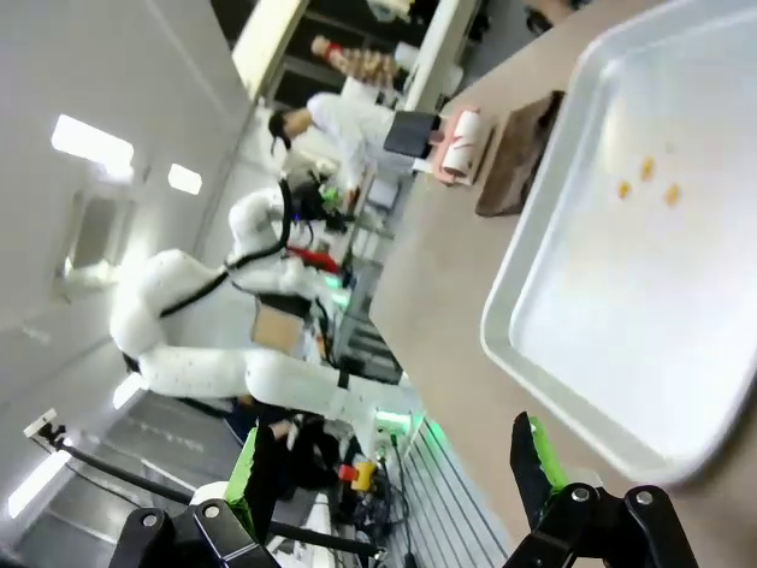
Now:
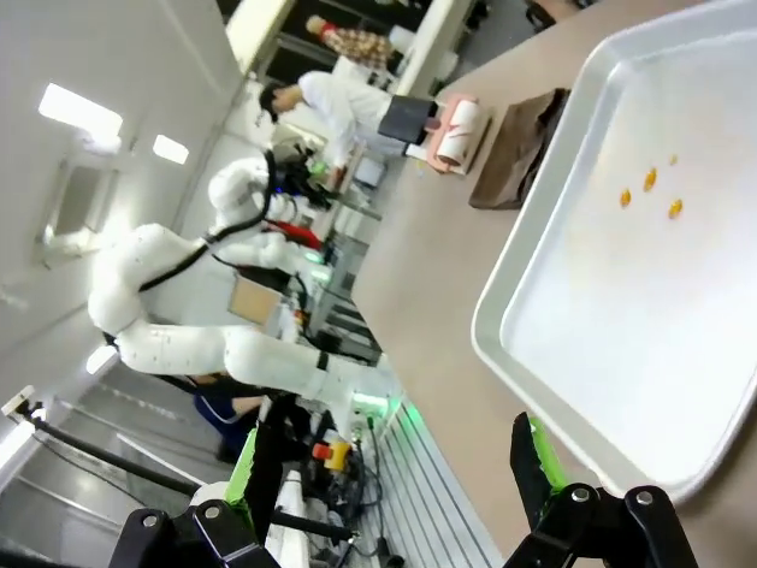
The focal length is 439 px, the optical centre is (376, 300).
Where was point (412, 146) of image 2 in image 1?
[418, 160]
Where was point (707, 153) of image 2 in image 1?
[700, 136]
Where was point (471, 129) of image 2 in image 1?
[474, 139]
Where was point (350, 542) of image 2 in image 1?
[377, 557]
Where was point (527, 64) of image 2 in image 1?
[525, 70]
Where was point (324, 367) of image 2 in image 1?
[345, 385]
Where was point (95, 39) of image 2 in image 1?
[103, 73]
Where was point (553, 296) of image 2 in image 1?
[560, 295]
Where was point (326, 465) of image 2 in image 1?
[353, 486]
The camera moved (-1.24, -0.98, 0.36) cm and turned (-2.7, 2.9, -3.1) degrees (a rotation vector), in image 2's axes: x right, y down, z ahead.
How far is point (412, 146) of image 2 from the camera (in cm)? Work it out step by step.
Same point in image 1: (418, 160)
Lens distortion: small
With the camera's turn undone = (418, 160) rotated by (2.7, -2.9, 3.1) degrees = (404, 139)
Shift in x = 404 - 412 = -8 px, too small to triangulate
Depth: about 73.0 cm
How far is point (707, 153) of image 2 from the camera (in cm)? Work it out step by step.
Same point in image 1: (700, 136)
Lens distortion: too large to triangulate
Depth: about 23.8 cm
